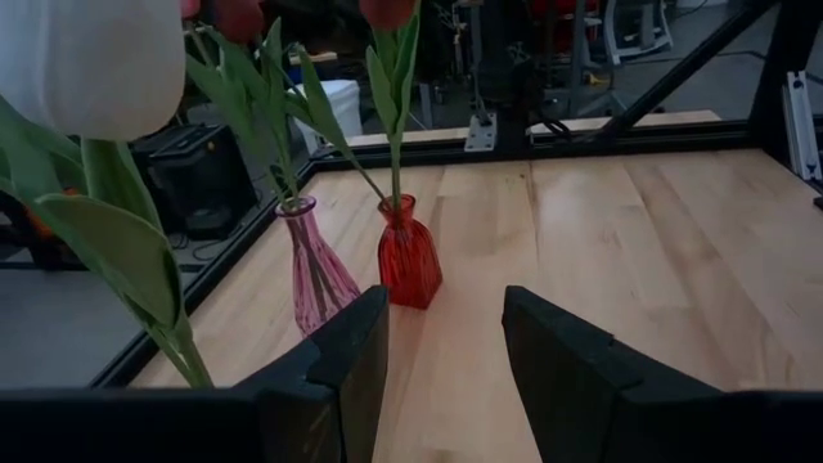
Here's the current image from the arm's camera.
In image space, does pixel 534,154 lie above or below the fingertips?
above
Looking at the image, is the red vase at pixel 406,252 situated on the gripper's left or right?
left
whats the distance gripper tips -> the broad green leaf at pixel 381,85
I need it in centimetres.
about 21 centimetres
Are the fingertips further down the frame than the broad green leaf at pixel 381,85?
yes
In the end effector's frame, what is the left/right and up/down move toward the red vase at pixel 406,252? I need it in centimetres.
2 centimetres left, 10 centimetres down
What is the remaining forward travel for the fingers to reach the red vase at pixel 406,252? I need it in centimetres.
about 29 centimetres
